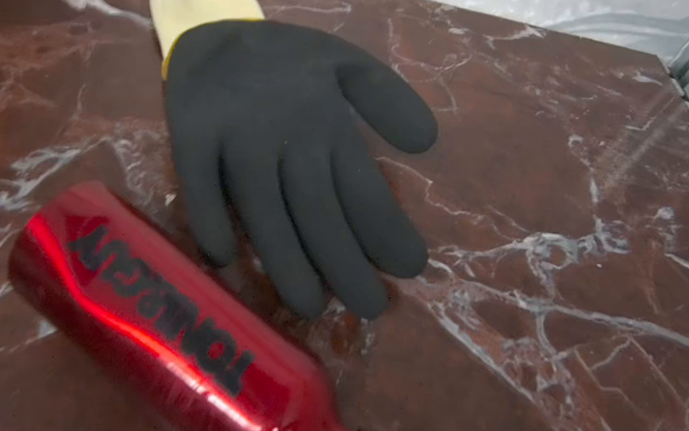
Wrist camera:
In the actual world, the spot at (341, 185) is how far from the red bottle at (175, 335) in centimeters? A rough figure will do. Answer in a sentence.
They're about 11 centimetres apart.
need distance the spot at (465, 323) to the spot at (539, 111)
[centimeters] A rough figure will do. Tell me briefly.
Just about 18 centimetres.
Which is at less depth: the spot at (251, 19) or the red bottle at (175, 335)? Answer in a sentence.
That's the red bottle at (175, 335).
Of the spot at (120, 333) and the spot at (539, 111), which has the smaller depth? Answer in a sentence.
It's the spot at (120, 333).
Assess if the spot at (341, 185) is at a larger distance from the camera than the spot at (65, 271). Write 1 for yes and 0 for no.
1
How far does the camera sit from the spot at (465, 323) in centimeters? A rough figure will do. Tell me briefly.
Approximately 23 centimetres.
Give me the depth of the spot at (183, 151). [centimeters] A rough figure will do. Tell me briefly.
Estimated at 20 centimetres.
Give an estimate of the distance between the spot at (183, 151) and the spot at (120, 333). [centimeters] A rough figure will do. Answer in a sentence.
I'd say 9 centimetres.
